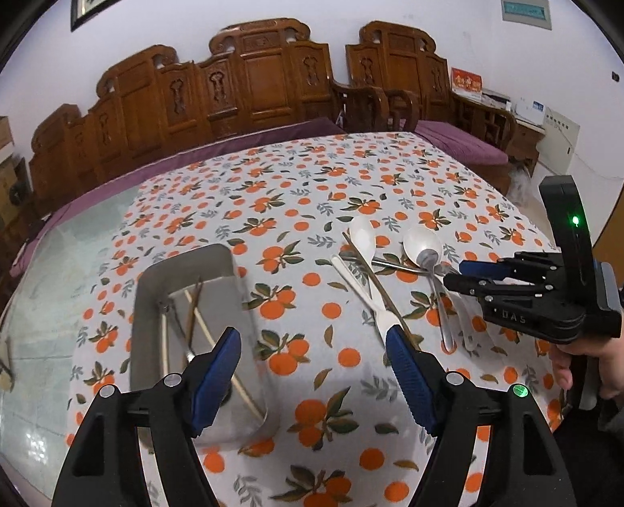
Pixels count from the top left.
[INFO] camera-to-surface at (269, 216) distance: 0.389 meters
[INFO] the surface at (391, 348) depth: 0.108 meters
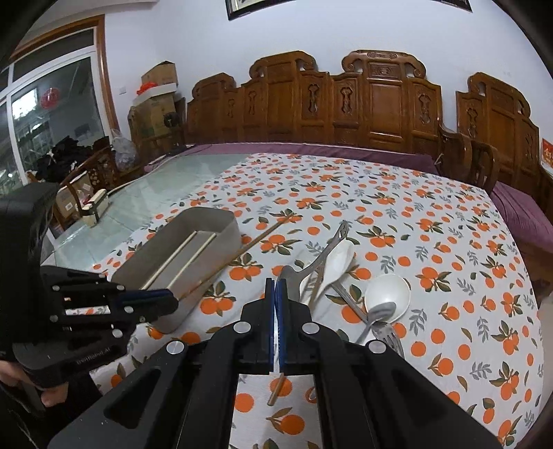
[INFO] camera-to-surface at (325, 302) distance: 0.241 meters
[INFO] the surface at (350, 84) depth: 0.993 meters
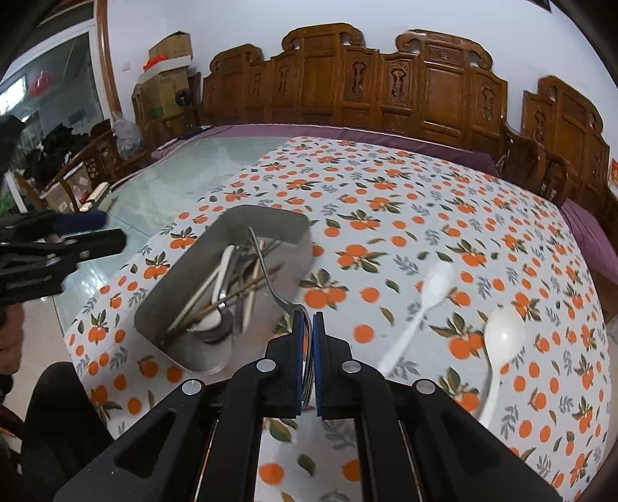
[INFO] camera-to-surface at (290, 130) distance: 1.144 meters
[INFO] the surface at (247, 292) depth: 0.262 meters
